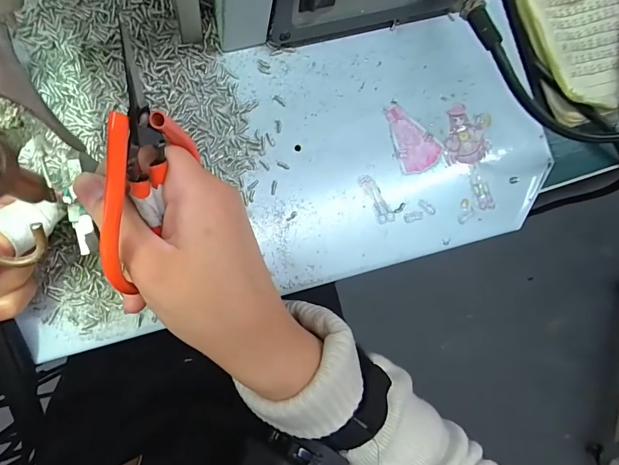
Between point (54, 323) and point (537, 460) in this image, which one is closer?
point (54, 323)

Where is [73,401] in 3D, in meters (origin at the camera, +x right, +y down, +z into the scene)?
(-0.244, 0.174, 0.362)

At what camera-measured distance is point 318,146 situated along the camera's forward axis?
0.23 meters

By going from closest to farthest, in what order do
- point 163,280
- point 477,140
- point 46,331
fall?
point 163,280 → point 46,331 → point 477,140

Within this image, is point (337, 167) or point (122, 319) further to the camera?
point (337, 167)

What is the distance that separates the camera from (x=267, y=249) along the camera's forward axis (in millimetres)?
221

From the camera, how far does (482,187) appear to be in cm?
25.2

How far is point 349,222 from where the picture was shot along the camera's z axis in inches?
9.19

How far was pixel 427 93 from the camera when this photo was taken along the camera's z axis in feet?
0.83

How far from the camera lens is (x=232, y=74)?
22.6cm

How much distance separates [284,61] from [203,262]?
0.478 feet

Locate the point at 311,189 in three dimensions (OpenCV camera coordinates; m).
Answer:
(0.000, -0.025, 0.230)

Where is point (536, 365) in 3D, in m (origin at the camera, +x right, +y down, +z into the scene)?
(0.663, 0.396, 1.222)

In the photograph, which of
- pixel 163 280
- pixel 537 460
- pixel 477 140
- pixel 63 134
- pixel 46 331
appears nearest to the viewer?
pixel 63 134

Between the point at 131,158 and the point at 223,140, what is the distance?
92 mm

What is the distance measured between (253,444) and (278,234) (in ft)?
0.38

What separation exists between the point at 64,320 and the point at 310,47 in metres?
0.21

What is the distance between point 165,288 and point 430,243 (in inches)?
6.38

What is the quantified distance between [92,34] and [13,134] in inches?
4.37

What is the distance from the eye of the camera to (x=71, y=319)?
0.19 m

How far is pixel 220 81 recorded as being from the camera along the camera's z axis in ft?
0.73

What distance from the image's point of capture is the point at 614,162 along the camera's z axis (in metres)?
0.29

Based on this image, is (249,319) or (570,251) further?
(570,251)
